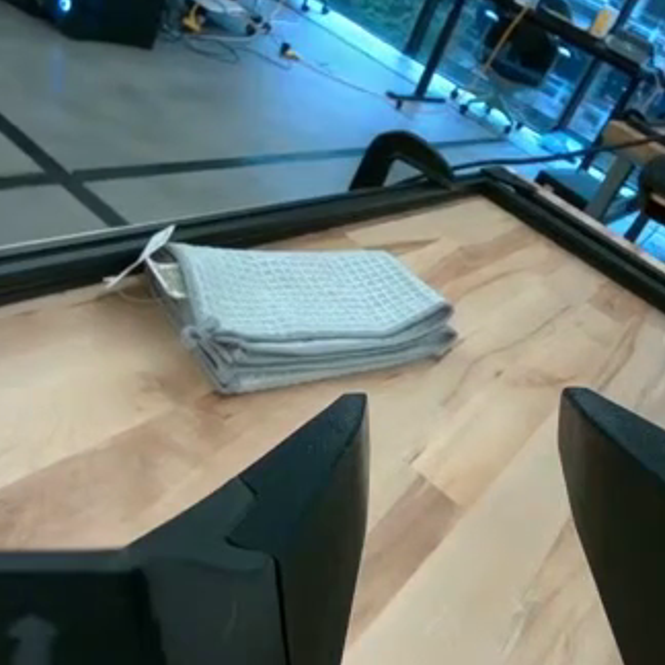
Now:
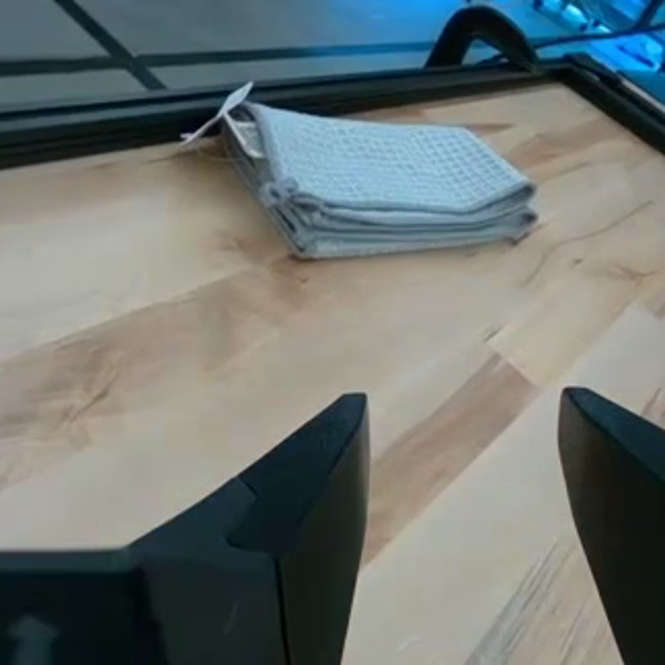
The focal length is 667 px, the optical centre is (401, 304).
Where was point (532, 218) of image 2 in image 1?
[452, 335]
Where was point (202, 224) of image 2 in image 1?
[123, 367]
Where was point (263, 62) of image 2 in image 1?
[203, 172]
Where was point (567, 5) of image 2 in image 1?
[491, 109]
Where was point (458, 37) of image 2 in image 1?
[379, 160]
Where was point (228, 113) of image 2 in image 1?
[150, 257]
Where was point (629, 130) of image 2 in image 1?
[545, 236]
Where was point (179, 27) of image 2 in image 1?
[116, 142]
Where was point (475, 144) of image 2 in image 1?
[394, 267]
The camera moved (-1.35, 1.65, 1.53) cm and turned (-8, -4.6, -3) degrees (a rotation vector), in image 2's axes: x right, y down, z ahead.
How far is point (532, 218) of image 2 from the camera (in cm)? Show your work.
In image 1: (452, 335)
Lens distortion: small
With the camera's turn undone = (452, 335) rotated by (8, 4.6, 3) degrees = (507, 246)
Shift in y = 246 - 218 = 28 px
Pixels from centre = 246 - 304 = -58 px
Depth = (focal length * move down - pixels from centre * move ahead) / shift = (667 * 1.65 - (-58) * 1.53) / 28 = (1100.55 - (-88.74)) / 28 = 1189.29 / 28 = 42.5 cm
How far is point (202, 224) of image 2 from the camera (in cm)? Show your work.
In image 1: (123, 367)
Lens distortion: small
With the camera's turn undone = (123, 367) rotated by (8, 4.6, 3) degrees = (184, 260)
Shift in y = 260 - 224 = 36 px
Pixels from centre = 260 - 304 = -44 px
Depth = (focal length * move down - pixels from centre * move ahead) / shift = (667 * 1.65 - (-44) * 1.53) / 36 = (1100.55 - (-67.32)) / 36 = 1167.87 / 36 = 32.4 cm
